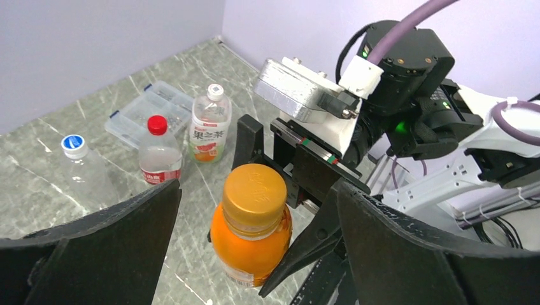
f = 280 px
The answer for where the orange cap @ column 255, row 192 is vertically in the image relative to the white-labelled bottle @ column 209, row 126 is down.
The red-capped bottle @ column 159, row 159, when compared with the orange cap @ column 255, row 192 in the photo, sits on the left.
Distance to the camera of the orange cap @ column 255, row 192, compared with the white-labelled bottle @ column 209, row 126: closer.
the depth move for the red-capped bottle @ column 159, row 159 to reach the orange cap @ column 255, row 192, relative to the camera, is closer
